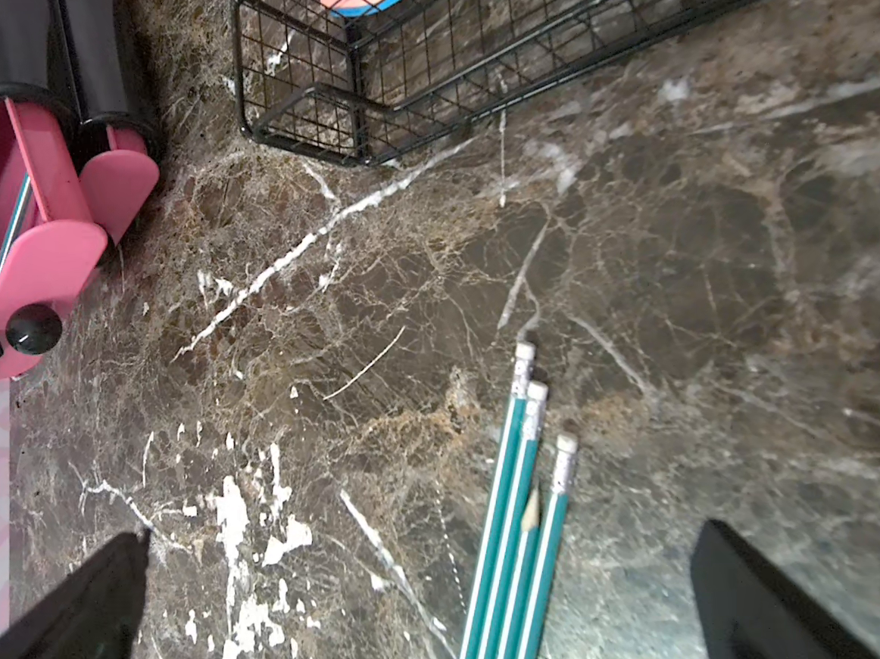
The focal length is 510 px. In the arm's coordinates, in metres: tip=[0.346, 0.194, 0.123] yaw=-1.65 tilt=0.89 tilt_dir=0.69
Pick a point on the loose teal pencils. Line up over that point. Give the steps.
Loose teal pencils: at (511, 525)
Going straight down, the gripper lands at: (615, 464)
Offset right in the picture ≈ -0.038 m
Offset up in the picture ≈ -0.026 m
Picture right, in the arm's axes = (cos(yaw), sin(yaw)) = (cos(-1.65), sin(-1.65)) = (-0.079, -0.997)
Picture up, in the arm's axes = (-sin(yaw), cos(yaw)) = (0.997, -0.079)
Move = offset right × picture right + offset up × picture up = -0.038 × (-0.079, -0.997) + (-0.026) × (0.997, -0.079) = (-0.023, 0.040) m
Target = tip + move = (0.346, 0.194) + (-0.023, 0.040) = (0.323, 0.234) m
Distance to move = √((-0.023)² + 0.040²) = 0.046 m
Lined up before the move (within 0.02 m)? 0.046 ≥ 0.02, so no
